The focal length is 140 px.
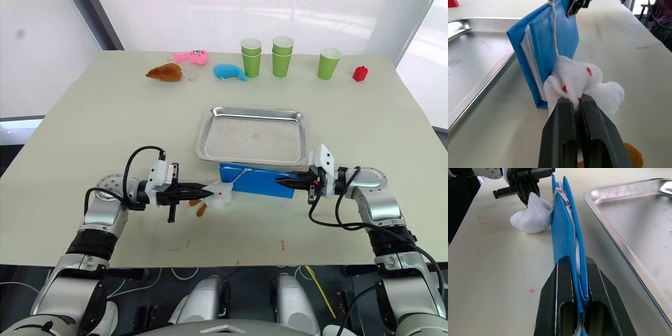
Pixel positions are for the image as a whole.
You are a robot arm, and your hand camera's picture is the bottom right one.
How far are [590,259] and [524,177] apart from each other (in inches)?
8.22

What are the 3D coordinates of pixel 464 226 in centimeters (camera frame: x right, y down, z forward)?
(-18.6, -4.5, 26.0)

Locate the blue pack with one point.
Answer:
[565,238]

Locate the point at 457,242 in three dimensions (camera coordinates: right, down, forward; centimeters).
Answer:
(-17.4, -1.3, 22.7)

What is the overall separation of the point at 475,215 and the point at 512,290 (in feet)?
0.718

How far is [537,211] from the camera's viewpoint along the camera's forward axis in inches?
7.18

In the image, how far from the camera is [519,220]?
7.39 inches

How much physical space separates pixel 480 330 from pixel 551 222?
0.147 m

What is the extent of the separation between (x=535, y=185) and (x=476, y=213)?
0.158m

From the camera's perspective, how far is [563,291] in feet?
0.198

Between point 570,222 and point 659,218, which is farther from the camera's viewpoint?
point 659,218

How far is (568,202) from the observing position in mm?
112

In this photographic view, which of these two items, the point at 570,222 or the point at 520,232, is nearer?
the point at 570,222

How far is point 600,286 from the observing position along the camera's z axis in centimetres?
6.4

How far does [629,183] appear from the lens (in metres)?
0.273

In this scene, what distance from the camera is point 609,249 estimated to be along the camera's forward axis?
0.595 feet

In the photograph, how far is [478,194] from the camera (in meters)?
0.377

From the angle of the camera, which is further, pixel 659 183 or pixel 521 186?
pixel 659 183
